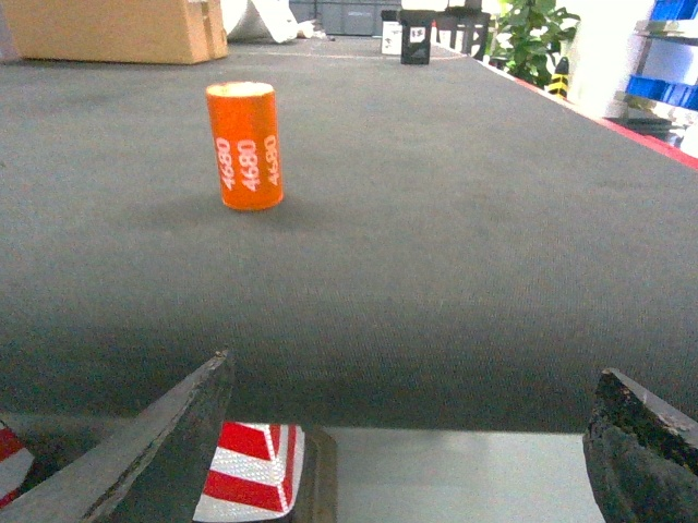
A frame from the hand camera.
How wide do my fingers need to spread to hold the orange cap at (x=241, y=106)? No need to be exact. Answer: 4 cm
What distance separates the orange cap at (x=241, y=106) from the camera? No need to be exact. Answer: 28 cm
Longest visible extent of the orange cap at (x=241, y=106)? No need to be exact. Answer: 9 cm
